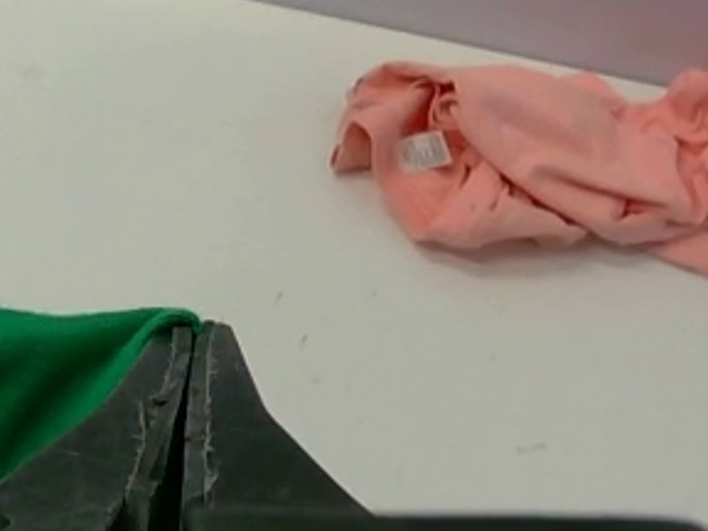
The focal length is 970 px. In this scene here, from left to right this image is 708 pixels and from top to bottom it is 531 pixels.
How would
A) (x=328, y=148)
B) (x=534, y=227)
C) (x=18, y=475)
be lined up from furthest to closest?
(x=328, y=148)
(x=534, y=227)
(x=18, y=475)

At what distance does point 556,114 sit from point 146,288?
0.312 m

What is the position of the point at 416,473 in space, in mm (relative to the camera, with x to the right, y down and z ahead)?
(34, 120, 575)

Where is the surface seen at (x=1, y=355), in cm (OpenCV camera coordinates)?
(-5.3, 1.4, 14.2)

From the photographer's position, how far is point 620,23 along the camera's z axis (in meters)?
0.786

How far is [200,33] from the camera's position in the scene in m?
0.781

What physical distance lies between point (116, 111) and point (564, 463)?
0.399m

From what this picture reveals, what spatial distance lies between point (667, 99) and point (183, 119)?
1.225ft

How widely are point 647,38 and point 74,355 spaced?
0.732 m

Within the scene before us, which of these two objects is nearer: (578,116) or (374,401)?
(374,401)

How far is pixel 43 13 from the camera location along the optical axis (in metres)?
0.767

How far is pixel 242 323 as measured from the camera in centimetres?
61.7

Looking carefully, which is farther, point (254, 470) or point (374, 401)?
point (374, 401)

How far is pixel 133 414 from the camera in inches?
4.03

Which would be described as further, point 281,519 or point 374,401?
point 374,401

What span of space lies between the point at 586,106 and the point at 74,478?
2.256 feet

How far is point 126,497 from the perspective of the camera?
0.264 feet

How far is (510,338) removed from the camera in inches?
25.37

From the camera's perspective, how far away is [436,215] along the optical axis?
666 millimetres

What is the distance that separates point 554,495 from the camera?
1.911 ft

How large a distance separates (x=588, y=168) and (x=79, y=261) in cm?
35.1

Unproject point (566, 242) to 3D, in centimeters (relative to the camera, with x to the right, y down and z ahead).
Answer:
(14.3, -1.7, 68.4)

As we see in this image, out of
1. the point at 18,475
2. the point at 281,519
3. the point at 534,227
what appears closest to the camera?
the point at 281,519
